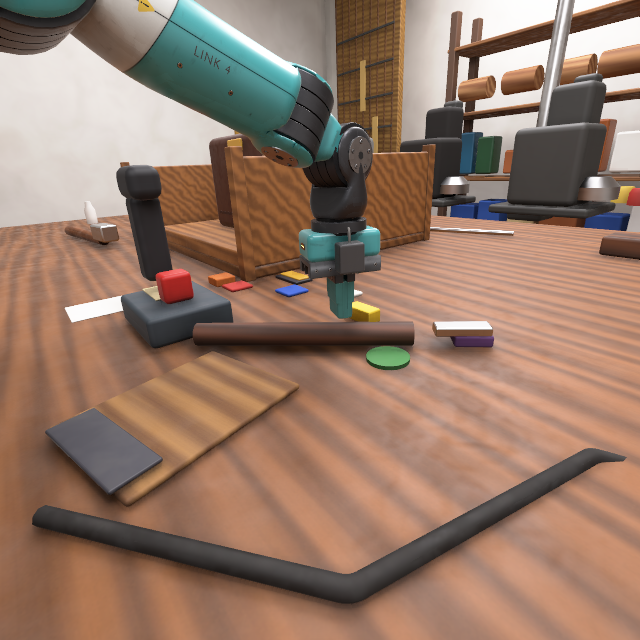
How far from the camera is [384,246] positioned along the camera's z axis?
1195 mm

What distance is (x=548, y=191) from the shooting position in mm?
1686

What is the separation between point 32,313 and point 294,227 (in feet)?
1.959

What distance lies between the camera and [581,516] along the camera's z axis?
28.9 centimetres

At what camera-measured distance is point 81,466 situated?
0.343 m

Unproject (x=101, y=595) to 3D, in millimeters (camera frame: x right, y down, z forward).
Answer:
(-143, 180, 250)

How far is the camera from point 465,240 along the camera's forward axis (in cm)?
128.5

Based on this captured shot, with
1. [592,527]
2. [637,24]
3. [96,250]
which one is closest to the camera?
[592,527]

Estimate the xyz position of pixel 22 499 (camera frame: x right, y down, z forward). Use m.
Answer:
(-0.255, 0.154, 0.328)

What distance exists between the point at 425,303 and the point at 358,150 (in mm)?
383

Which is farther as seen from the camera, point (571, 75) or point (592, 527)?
point (571, 75)

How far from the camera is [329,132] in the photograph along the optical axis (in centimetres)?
40.4

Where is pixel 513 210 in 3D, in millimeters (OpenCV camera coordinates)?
(913, -517, 1805)

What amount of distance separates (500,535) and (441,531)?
0.152 feet

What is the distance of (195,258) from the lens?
1.168 meters

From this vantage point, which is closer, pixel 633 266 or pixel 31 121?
pixel 633 266

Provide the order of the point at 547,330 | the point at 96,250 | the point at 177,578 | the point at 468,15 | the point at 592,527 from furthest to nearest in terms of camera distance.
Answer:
the point at 468,15, the point at 96,250, the point at 547,330, the point at 592,527, the point at 177,578

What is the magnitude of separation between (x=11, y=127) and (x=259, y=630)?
14.050ft

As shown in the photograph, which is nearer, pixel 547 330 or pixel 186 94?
pixel 186 94

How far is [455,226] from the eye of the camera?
1.560 meters

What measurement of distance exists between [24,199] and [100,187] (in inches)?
24.40

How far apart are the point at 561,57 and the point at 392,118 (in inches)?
78.04

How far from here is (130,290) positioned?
0.902 metres
